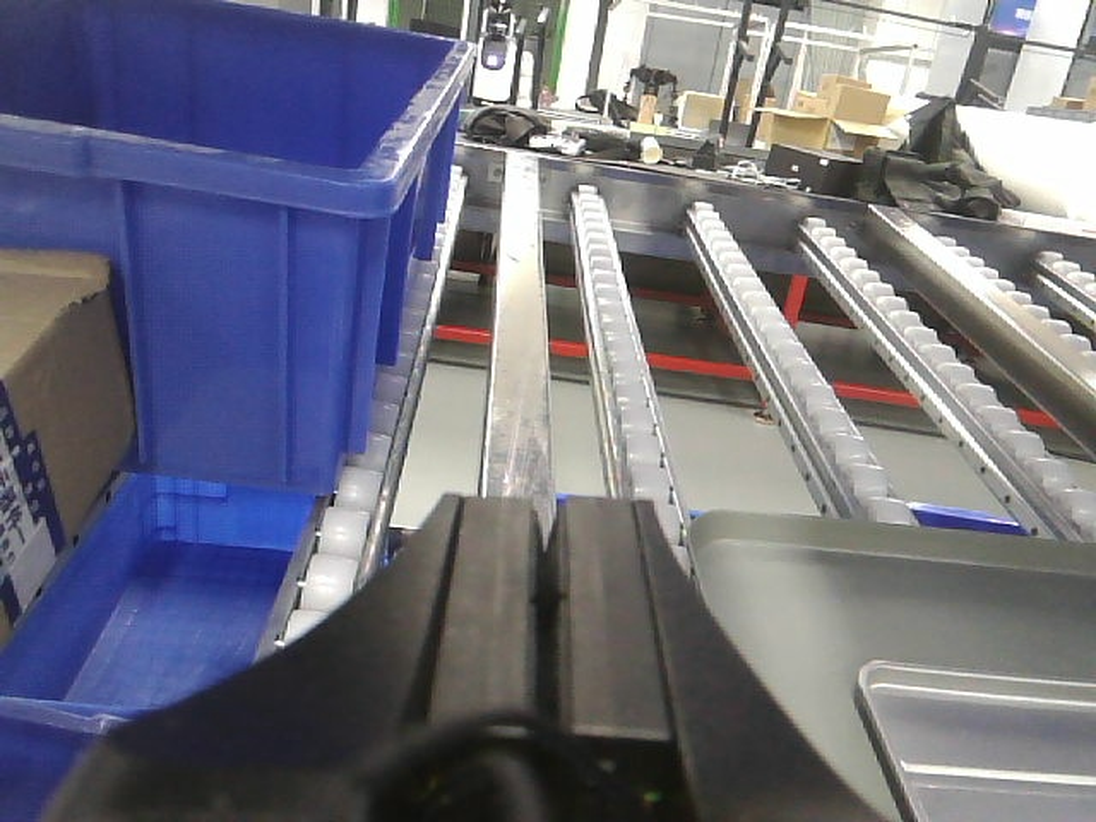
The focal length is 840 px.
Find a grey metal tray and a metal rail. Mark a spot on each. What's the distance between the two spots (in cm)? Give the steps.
Grey metal tray: at (816, 598), depth ≈ 42.5 cm
Metal rail: at (637, 463), depth ≈ 53.3 cm
Gap in the image plane ≈ 9.3 cm
Depth gap = 53.3 − 42.5 = 10.8 cm
Total distance = √(gap in the image plane² + depth gap²) = √(9.3² + 10.8²) = 14.3 cm
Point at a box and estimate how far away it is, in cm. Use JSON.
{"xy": [65, 403], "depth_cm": 38.2}
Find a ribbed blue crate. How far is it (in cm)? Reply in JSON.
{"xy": [279, 240], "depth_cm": 34.9}
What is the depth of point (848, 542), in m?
0.458
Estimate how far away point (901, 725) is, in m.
0.367
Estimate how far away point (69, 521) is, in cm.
40.3
